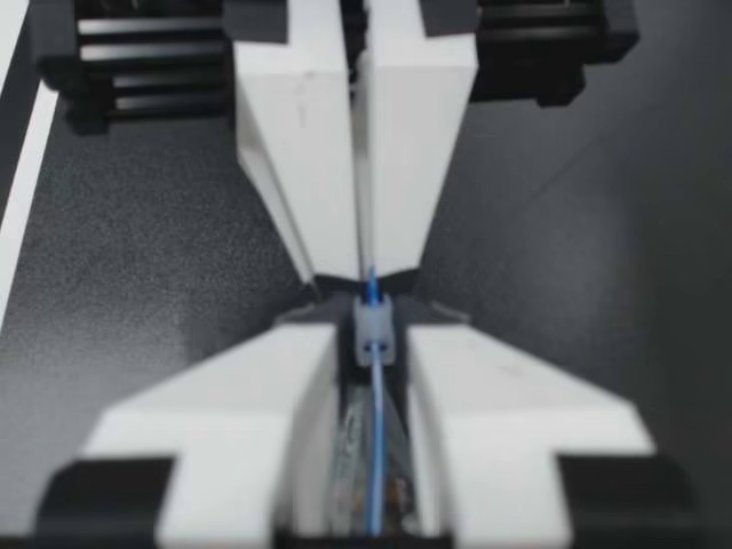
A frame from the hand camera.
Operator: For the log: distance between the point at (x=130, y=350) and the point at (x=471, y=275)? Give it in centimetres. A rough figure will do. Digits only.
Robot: 15
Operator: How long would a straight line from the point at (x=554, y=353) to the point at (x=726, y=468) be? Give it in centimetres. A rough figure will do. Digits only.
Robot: 8
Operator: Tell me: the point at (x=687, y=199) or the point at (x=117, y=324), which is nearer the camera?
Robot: point at (x=117, y=324)
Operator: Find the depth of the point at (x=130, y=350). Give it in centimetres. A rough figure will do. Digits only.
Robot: 30
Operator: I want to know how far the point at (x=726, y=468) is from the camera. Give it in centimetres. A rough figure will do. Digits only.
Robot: 30
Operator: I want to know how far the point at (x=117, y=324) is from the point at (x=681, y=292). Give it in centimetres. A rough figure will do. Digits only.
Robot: 25
